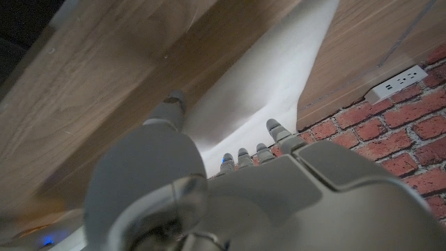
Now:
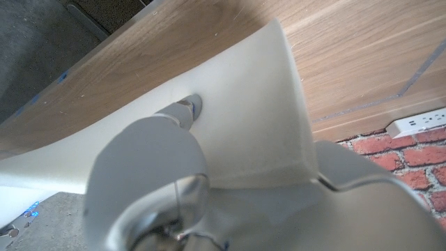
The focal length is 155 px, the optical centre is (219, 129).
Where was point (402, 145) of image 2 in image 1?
[381, 109]
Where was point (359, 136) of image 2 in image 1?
[341, 109]
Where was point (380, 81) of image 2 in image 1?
[363, 57]
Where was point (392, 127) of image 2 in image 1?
[370, 95]
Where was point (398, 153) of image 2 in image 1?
[380, 118]
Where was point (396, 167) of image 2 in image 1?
[380, 132]
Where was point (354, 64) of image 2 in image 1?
[340, 48]
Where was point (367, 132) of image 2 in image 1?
[348, 104]
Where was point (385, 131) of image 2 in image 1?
[363, 99]
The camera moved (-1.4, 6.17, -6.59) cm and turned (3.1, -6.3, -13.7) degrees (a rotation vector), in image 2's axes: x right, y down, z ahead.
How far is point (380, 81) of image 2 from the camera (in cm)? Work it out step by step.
Same point in image 1: (363, 57)
Lens distortion: small, but non-square pixels can throw off triangulation
Estimated depth ≈ 36.1 cm
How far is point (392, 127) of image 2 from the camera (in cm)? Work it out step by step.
Same point in image 1: (370, 95)
Lens distortion: small
Corrected for the turn = (370, 95) rotated by (-3.1, 6.3, 13.7) degrees = (410, 143)
Shift in x = 410 - 392 = 18 px
Pixels from centre = 410 - 219 = 191 px
Depth = (focal length * move right - pixels from centre * move ahead) / shift = (155 * (-1.4) - 191 * (-6.59)) / 18 = (-217 - (-1258.69)) / 18 = 1041.69 / 18 = 57.9 cm
